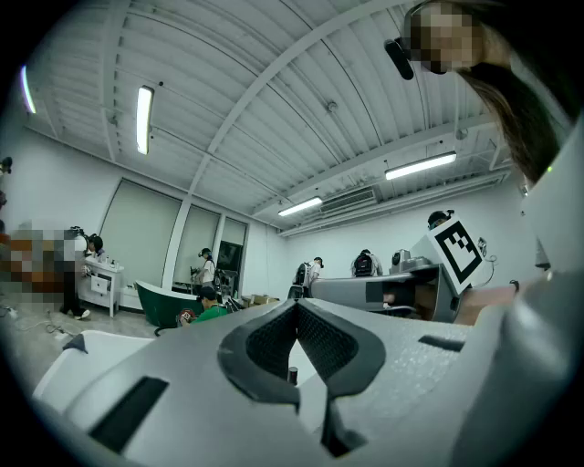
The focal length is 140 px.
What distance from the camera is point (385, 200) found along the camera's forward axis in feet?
9.56

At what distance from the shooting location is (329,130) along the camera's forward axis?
1546mm

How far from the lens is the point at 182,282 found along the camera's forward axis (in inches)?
95.28

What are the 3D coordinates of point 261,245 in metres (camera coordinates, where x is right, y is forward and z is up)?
(-0.891, 3.901, -0.389)

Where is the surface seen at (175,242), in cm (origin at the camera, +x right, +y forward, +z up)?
(-243.9, 237.5, -20.6)

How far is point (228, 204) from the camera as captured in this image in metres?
3.26

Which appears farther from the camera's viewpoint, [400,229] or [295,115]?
[400,229]

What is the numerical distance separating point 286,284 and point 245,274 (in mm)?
1440

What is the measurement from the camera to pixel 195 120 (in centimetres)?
131.2

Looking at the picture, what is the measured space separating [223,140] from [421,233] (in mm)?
4002

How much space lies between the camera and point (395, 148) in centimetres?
146.3

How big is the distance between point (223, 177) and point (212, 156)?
0.77m

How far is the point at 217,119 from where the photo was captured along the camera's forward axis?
135.3 centimetres

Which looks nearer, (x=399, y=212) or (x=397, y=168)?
(x=397, y=168)

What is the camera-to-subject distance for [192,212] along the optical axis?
282.9 centimetres

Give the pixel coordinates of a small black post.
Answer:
[292, 375]

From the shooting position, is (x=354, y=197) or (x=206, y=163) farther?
(x=354, y=197)

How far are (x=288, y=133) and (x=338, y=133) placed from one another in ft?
2.18
